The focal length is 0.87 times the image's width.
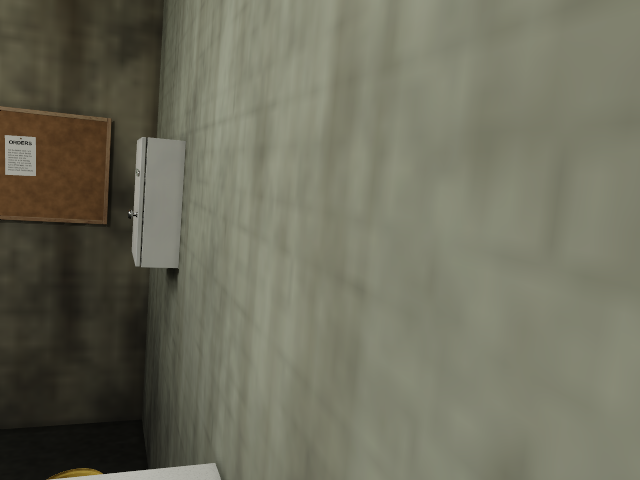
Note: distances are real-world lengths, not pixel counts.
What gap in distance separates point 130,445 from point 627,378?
327.8cm

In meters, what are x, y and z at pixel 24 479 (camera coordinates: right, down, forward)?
(-1.433, 1.161, 2.726)

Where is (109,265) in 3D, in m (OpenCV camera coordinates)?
(-1.228, 0.149, 3.281)

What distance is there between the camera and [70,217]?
10.363 feet

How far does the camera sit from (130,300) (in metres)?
3.349

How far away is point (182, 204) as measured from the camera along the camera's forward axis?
6.683 ft

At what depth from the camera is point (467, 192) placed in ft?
1.404

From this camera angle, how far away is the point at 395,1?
1.807ft

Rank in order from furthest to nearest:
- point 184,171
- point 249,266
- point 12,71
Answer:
point 12,71, point 184,171, point 249,266

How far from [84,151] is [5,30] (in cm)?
71.5

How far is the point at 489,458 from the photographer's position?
392 millimetres

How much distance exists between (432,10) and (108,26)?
10.091 feet

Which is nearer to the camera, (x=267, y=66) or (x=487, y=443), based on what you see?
(x=487, y=443)

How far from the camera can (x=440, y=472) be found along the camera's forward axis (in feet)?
1.465

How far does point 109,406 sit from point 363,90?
3286 millimetres

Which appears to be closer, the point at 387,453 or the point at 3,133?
the point at 387,453

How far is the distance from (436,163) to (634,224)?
0.198 m

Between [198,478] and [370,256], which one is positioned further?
[198,478]

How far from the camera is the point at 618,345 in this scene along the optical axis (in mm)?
298

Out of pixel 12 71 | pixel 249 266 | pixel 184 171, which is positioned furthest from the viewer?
pixel 12 71

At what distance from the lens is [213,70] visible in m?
1.528

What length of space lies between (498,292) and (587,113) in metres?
0.131

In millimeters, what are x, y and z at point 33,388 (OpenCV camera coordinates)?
(-1644, 852, 3226)
